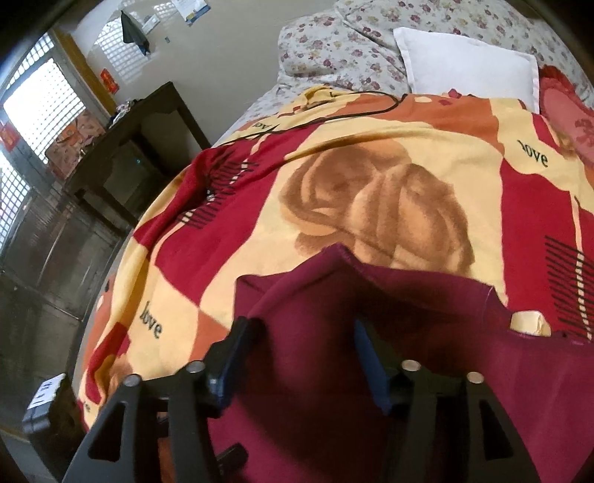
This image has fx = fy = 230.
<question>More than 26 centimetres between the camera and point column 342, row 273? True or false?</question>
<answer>false</answer>
